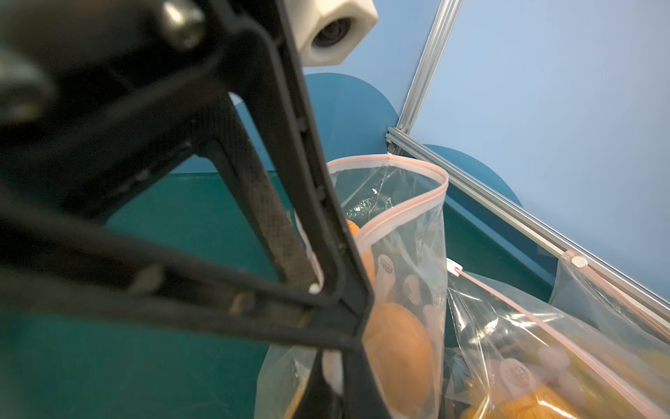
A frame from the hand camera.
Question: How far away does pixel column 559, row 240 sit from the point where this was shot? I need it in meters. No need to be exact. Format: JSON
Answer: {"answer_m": 0.41}

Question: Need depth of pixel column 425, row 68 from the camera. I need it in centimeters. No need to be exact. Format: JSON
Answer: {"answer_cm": 63}

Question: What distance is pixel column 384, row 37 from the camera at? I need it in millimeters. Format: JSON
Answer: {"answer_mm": 539}

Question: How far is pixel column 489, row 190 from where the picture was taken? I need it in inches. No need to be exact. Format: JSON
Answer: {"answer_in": 20}

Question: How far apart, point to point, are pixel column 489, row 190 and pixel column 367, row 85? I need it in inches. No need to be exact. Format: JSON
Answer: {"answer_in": 14}

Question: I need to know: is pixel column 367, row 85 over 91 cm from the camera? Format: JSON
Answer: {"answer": false}

